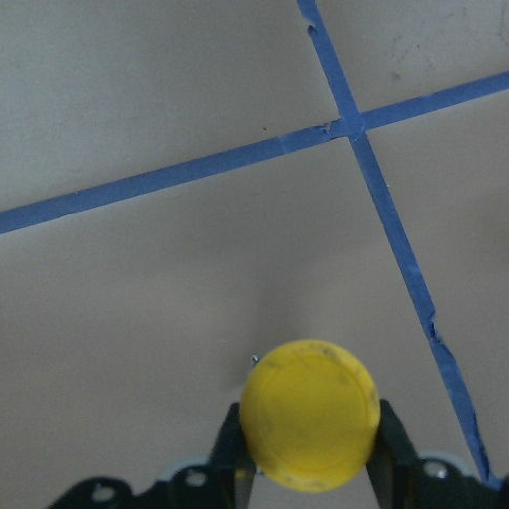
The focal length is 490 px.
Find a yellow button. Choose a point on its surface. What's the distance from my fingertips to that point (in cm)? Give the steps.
Where the fingertips would meet: at (307, 435), depth ~ 16.0 cm
Yellow button: at (309, 403), depth ~ 13.6 cm
Forward = object depth - fingertip depth = 13.6 - 16.0 = -2.4 cm
Right of the fingertips ~ -0.1 cm
Down from the fingertips ~ -1.8 cm
Total distance = sqrt(forward**2 + right**2 + down**2) = sqrt((-2.4)**2 + (-0.1)**2 + (-1.8)**2) = 3.0 cm
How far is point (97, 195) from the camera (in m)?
0.23
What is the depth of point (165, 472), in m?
0.21
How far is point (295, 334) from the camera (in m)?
0.23
